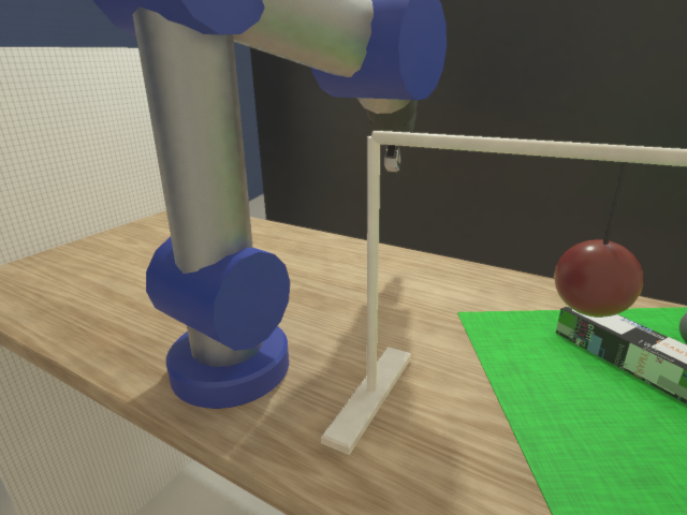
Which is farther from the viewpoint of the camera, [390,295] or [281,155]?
[281,155]

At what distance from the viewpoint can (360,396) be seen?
46.5cm

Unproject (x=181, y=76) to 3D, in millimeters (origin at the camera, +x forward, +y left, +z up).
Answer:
(365, 132, 148)

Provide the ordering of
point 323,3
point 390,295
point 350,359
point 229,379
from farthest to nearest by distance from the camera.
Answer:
point 390,295 → point 350,359 → point 229,379 → point 323,3

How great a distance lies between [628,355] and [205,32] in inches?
21.30

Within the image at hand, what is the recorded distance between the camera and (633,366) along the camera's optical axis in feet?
1.647

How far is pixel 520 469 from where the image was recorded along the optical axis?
396mm

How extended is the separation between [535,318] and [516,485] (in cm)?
28.7

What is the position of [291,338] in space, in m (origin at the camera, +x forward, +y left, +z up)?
(0.588, 0.068, -0.107)

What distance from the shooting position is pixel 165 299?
18.03 inches

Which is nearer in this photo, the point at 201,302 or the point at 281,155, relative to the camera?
the point at 201,302

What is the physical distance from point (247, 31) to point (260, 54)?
945 millimetres

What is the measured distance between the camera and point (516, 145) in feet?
1.032

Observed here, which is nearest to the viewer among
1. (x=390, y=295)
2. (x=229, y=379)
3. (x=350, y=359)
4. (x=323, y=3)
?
(x=323, y=3)

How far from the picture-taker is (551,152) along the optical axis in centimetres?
30.6

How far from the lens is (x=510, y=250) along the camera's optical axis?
108.0 cm

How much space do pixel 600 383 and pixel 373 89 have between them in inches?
16.01

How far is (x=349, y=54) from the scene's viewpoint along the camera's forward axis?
0.440 meters

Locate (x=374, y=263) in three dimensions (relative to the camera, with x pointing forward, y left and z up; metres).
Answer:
(0.410, -0.028, -0.005)

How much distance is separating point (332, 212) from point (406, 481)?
0.990m

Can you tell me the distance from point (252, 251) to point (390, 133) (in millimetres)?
179

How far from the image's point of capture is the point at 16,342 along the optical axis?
593 millimetres
